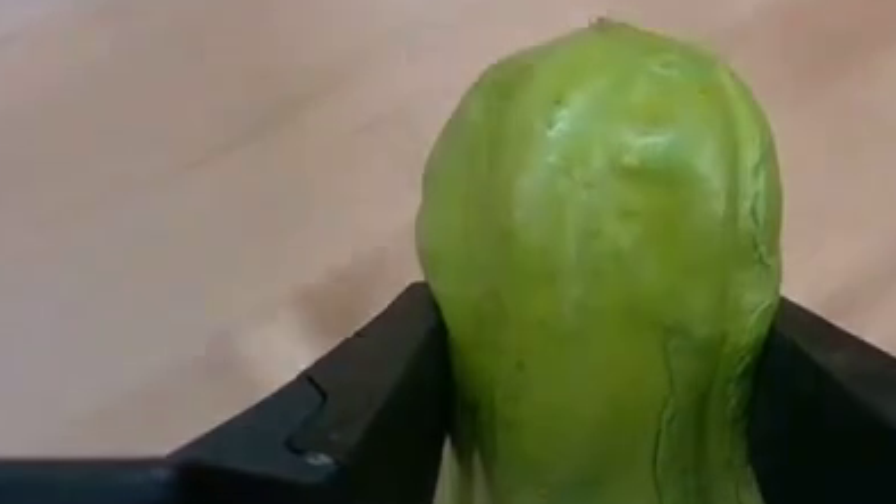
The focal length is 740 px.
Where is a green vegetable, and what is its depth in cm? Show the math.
Location: (600, 297)
Endpoints: (438, 306), (778, 306)
Apparent span = 778 - 438 = 340 px
Physical span ≈ 4.2 cm
Depth = focal length × physical span / apparent span = 740 × 4.2 / 340 = 9.1 cm
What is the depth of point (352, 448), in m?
0.064
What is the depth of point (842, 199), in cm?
30.5
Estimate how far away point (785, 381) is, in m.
0.079
